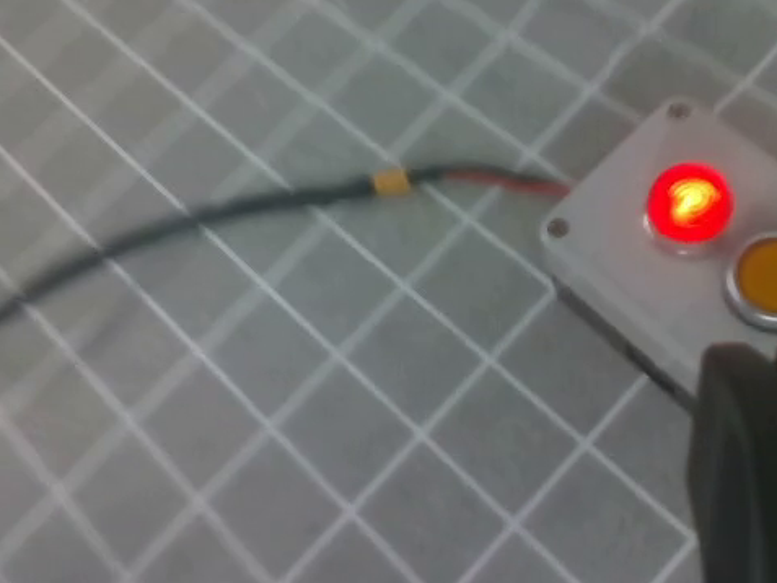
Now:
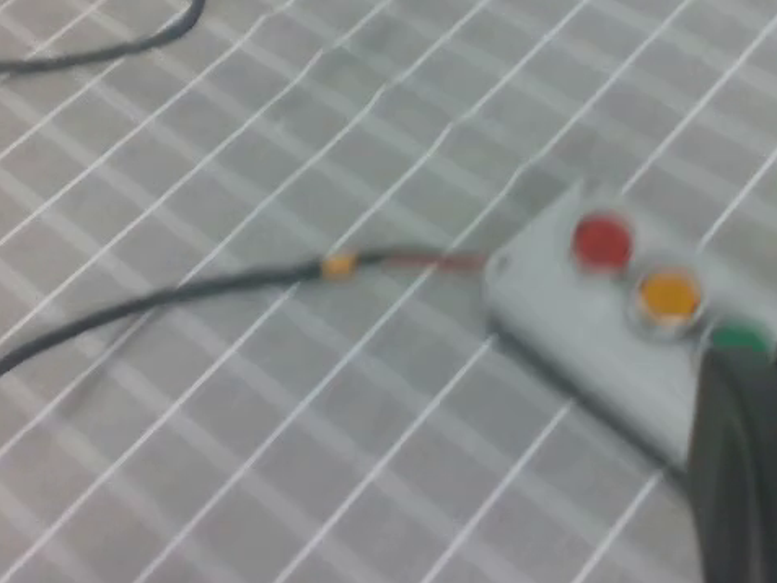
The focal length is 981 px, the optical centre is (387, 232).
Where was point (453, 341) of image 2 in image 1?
[516, 281]
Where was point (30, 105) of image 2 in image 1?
out of view
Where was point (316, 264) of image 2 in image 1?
[366, 180]
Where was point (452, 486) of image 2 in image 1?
[508, 461]
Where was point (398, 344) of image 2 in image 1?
[454, 279]
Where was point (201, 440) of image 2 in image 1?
[224, 388]
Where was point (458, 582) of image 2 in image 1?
[509, 582]
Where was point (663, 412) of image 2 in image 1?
hidden
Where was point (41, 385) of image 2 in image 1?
[59, 316]
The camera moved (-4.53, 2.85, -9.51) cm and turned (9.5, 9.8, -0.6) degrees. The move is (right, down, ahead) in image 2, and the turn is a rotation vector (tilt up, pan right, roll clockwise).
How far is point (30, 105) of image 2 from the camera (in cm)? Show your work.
Same point in image 1: out of view, so can't triangulate
Depth ≈ 58.4 cm
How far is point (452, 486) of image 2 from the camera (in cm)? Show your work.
Same point in image 1: (508, 461)
Lens distortion: small
Without the rotation = (508, 461) rotated by (-9.5, -9.8, 0.6) degrees = (338, 640)
Parallax in y = 640 - 486 = 154 px
Pixels from centre = 640 - 232 = 408 px
Depth = (focal length × move down - pixels from centre × move ahead) / parallax = (981 × 2.85 - 408 × (-9.51)) / 154 = (2795.85 - (-3880.08)) / 154 = 6675.93 / 154 = 43.4 cm
